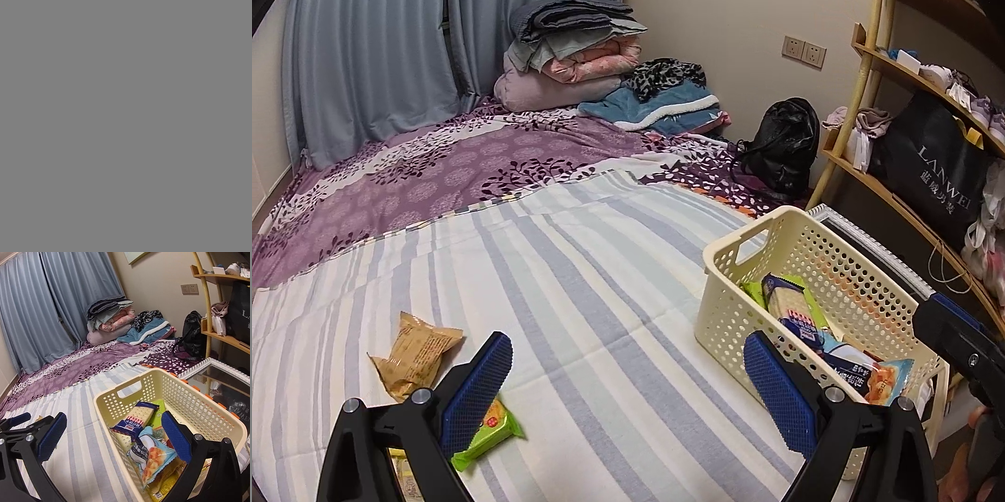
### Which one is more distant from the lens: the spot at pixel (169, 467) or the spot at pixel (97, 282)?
The spot at pixel (97, 282)

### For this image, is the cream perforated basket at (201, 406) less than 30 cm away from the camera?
Yep

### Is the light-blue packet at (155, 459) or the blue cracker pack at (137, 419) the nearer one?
The light-blue packet

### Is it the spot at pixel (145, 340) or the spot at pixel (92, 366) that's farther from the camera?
The spot at pixel (145, 340)

